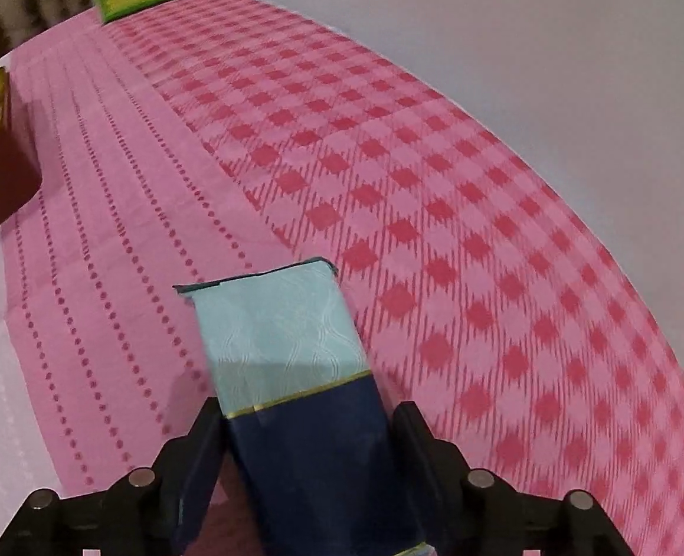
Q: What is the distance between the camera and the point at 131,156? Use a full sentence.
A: The depth of the point at 131,156 is 0.179 meters.
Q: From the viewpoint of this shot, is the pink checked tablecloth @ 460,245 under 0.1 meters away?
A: No.
